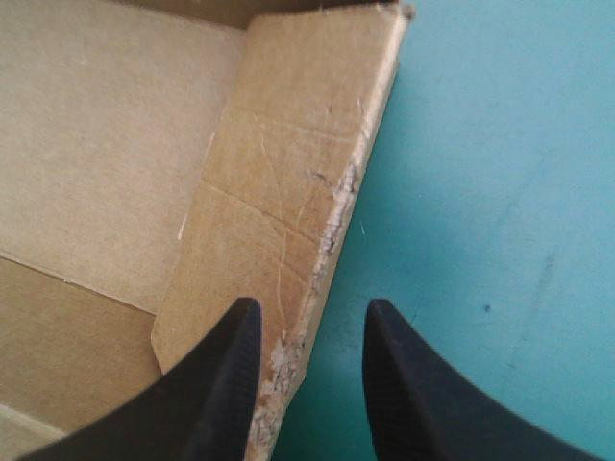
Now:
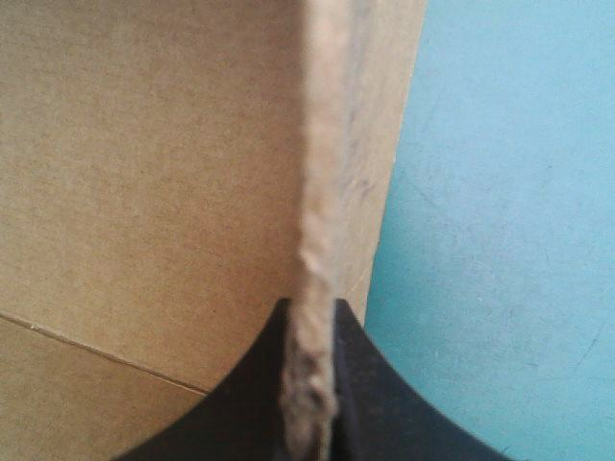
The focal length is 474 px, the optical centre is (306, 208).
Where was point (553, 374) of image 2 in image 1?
hidden
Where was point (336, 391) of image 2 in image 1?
on the gripper
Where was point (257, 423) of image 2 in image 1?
on the gripper
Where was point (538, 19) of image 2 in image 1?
out of view
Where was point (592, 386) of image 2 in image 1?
hidden
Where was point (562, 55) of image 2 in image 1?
out of view
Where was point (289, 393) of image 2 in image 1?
on the gripper
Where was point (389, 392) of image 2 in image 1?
on the gripper
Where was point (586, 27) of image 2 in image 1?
out of view
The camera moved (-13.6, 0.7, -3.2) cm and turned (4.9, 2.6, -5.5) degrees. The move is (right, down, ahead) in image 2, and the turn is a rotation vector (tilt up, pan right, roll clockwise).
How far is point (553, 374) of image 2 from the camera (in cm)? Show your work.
In image 1: hidden, so can't triangulate
Depth ≈ 29.3 cm
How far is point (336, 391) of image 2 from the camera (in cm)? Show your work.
In image 1: it moves with the camera, so can't triangulate
Depth ≈ 8.3 cm
